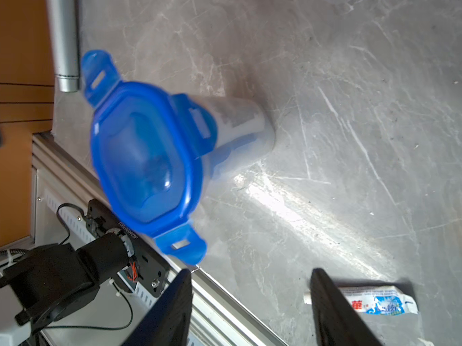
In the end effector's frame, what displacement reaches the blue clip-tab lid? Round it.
Left: 6 centimeters, up: 4 centimeters, forward: 5 centimeters
